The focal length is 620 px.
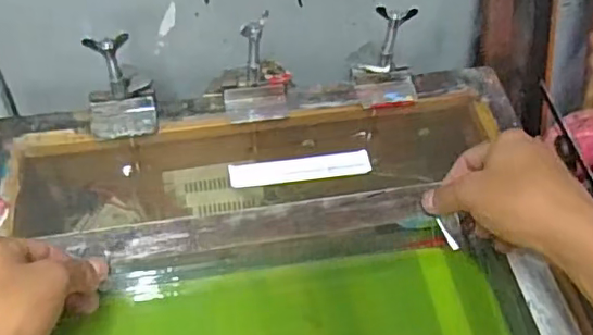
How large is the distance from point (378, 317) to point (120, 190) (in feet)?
1.060

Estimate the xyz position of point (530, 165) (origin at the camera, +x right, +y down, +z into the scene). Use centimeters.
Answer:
(15.0, -0.1, 40.0)

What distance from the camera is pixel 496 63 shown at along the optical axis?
27.29 inches

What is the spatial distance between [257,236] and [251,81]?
7.02 inches

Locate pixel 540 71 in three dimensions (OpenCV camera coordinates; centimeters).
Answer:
(27.8, -10.9, 70.9)

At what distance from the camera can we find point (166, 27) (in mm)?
675

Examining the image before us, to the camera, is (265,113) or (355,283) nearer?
(355,283)

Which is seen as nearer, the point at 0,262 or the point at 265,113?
the point at 0,262

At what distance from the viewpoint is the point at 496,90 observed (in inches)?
24.87

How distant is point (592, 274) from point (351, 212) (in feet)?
0.606

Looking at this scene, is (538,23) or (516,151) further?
(538,23)

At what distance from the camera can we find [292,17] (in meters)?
0.690

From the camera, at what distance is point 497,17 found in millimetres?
676

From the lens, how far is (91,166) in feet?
2.117

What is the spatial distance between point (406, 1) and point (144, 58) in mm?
302

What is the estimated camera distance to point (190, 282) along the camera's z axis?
1.527ft

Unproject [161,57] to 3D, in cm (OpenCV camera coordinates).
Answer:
(-15.2, -12.4, 69.9)

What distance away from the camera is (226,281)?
47.1 centimetres

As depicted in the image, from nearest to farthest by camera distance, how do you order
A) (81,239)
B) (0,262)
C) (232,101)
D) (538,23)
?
(0,262)
(81,239)
(232,101)
(538,23)

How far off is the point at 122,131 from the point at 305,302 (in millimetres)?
239

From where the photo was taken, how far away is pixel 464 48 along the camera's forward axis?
765mm

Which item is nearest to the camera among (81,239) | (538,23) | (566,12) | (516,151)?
(516,151)

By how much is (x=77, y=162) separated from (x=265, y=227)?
0.264 metres
